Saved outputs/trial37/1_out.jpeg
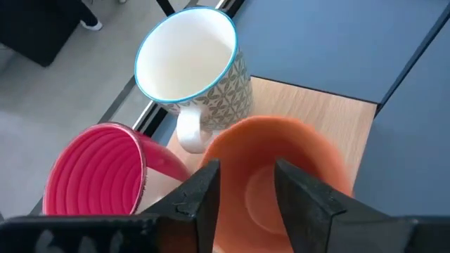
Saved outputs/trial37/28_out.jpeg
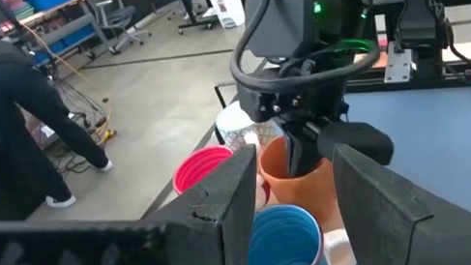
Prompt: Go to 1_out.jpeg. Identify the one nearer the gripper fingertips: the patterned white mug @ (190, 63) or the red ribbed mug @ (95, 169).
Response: patterned white mug

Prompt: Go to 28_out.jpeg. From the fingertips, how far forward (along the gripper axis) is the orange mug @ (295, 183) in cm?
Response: 20.0

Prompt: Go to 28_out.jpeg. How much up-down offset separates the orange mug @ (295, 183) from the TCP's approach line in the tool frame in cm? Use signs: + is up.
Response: -14.8

